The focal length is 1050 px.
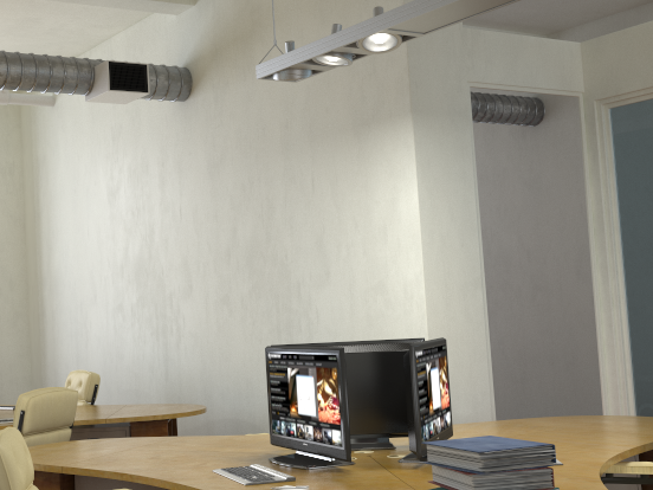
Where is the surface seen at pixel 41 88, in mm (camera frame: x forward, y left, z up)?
(8674, 2412, 1337)

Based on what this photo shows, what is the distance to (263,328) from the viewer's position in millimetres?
8676

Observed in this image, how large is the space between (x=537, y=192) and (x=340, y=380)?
8185 millimetres

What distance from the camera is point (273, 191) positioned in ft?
28.0

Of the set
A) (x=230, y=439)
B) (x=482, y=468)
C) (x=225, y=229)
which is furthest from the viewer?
(x=225, y=229)

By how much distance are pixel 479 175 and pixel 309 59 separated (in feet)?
24.5

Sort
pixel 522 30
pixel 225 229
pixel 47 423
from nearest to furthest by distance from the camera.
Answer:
pixel 47 423
pixel 225 229
pixel 522 30

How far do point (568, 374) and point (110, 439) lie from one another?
7113 mm

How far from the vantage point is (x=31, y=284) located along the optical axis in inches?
493

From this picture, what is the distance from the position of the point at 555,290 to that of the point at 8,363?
645cm

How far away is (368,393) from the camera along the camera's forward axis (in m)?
5.57

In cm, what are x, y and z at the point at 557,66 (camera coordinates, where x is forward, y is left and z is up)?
(826, -171, 134)

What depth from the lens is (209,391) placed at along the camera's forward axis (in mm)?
9329

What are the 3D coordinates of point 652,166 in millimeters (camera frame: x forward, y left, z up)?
(8067, -2323, 573)

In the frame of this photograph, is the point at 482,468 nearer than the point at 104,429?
Yes

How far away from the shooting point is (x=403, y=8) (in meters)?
5.37

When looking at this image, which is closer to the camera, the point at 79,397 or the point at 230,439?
the point at 230,439

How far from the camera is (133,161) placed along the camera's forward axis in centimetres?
1043

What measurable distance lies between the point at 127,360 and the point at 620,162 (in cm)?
510

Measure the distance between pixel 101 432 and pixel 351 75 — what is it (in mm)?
3317

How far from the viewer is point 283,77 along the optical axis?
627cm

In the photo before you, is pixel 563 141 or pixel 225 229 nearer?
pixel 225 229

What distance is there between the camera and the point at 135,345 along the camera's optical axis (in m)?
10.4
